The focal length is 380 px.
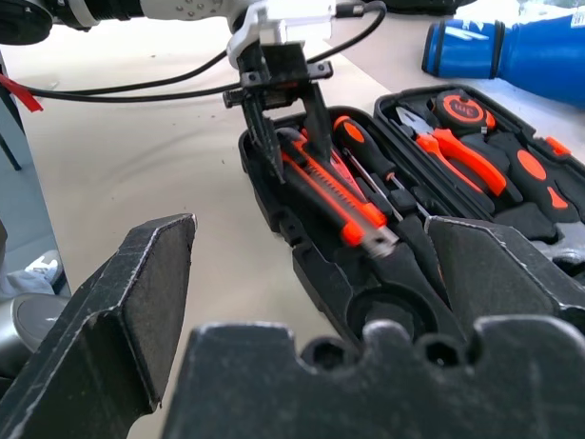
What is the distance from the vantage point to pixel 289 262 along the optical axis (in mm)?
257

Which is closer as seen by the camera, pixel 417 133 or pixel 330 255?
pixel 330 255

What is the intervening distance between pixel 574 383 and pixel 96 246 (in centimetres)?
27.4

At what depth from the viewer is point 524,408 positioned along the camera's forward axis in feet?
0.141

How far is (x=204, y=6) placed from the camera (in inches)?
11.28

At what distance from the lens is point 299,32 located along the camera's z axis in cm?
24.5

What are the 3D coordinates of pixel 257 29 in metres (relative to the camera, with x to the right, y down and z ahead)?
(-0.023, -0.125, 0.242)

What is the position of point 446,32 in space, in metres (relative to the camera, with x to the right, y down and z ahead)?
(0.176, -0.213, 0.423)

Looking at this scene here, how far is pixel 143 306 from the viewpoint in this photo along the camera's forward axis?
0.064 meters

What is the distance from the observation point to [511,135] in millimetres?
347

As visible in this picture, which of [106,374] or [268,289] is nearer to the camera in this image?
[106,374]

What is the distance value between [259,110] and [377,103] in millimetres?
135

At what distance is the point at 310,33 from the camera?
250 millimetres

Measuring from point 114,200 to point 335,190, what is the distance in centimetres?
17.0

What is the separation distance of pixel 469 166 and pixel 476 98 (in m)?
0.102

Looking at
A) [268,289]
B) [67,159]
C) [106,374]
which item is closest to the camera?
[106,374]

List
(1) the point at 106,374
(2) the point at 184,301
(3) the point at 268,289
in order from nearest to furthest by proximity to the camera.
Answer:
(1) the point at 106,374 < (2) the point at 184,301 < (3) the point at 268,289

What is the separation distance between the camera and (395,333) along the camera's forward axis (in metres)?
0.053

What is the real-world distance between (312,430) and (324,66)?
28.2 cm

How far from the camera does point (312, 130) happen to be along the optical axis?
29.6cm

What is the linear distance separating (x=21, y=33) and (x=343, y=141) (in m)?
0.261

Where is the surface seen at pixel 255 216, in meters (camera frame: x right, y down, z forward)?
(-0.028, -0.002, 0.281)

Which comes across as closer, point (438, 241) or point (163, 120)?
point (438, 241)
